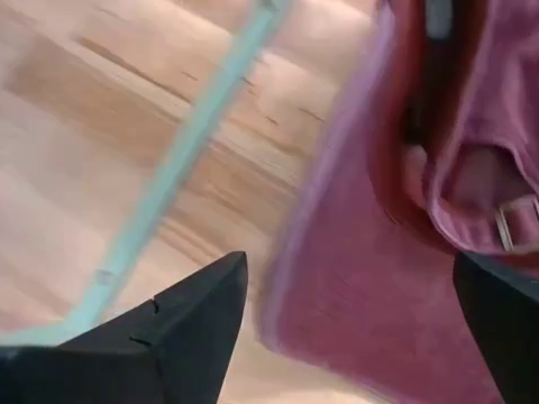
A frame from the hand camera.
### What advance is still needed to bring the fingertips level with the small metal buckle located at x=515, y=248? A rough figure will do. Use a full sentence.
Looking down the gripper's axis, the fingertips are behind the small metal buckle located at x=515, y=248 by 0.06 m.

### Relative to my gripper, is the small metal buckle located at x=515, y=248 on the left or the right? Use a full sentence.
To reach the small metal buckle located at x=515, y=248, the hand has to go right.

